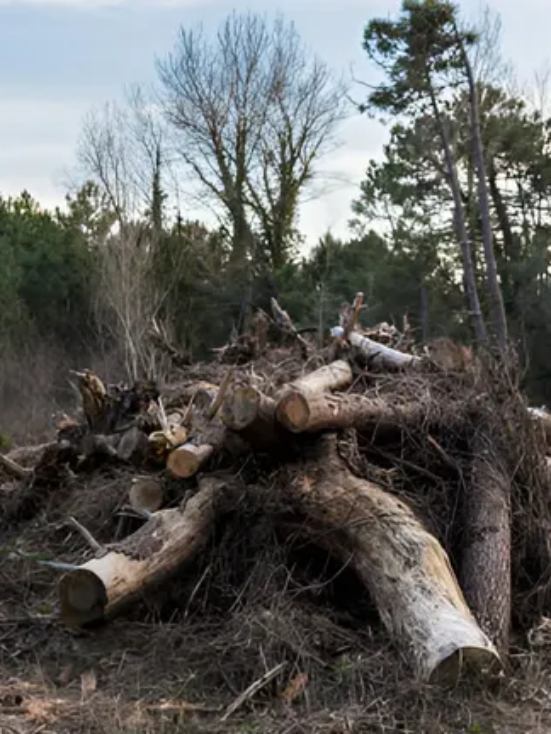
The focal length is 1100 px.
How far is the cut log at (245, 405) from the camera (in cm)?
594.5
